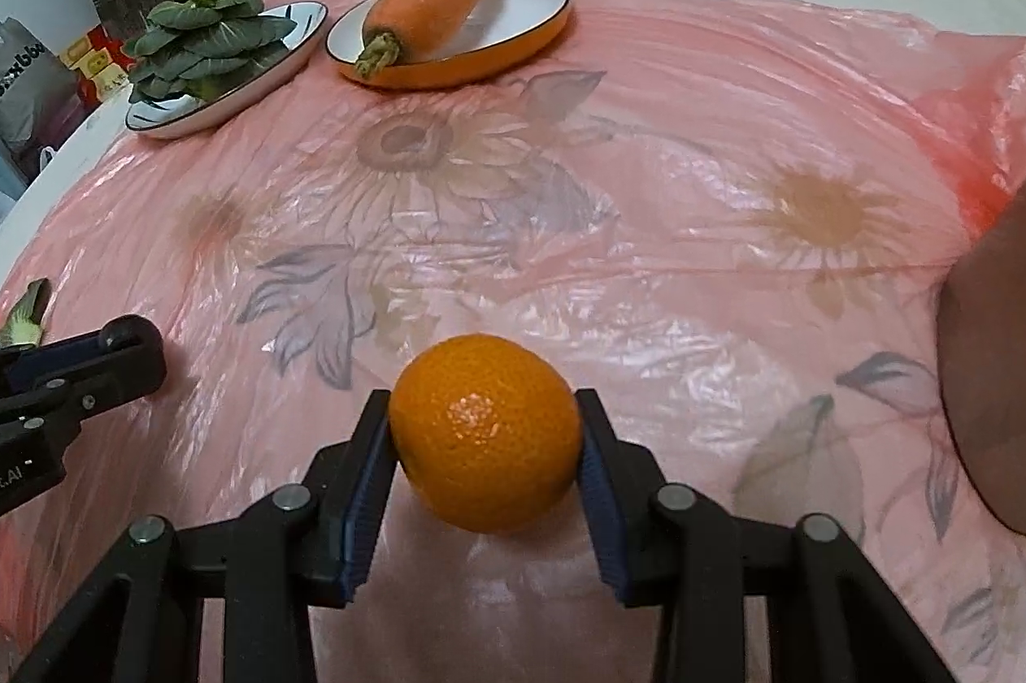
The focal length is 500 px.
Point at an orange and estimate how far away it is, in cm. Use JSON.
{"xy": [485, 430], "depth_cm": 8.8}
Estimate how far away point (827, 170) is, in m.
0.180
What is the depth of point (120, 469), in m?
0.152
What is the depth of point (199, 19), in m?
0.268
